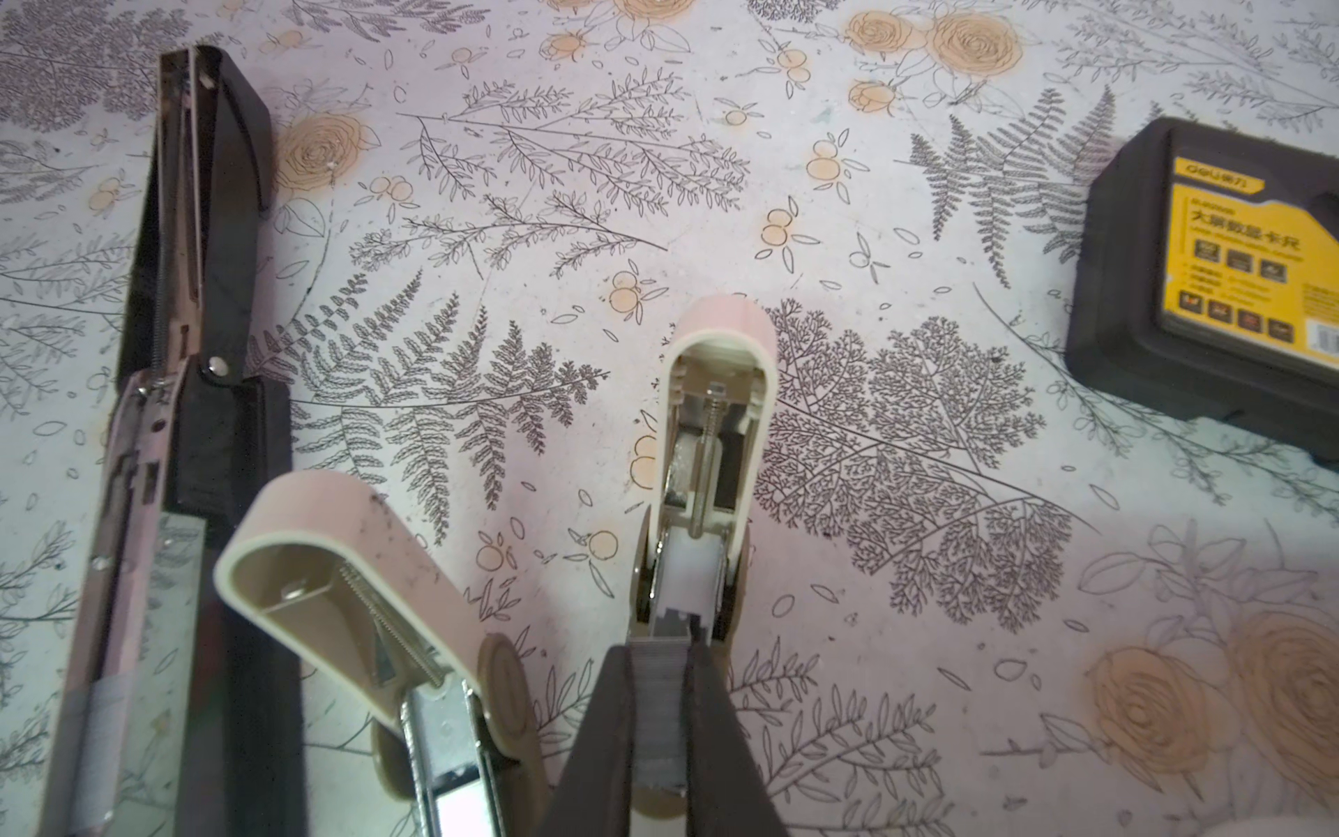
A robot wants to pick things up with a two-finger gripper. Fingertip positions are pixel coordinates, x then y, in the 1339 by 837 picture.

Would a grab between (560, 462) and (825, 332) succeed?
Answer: Yes

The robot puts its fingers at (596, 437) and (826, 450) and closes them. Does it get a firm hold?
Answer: Yes

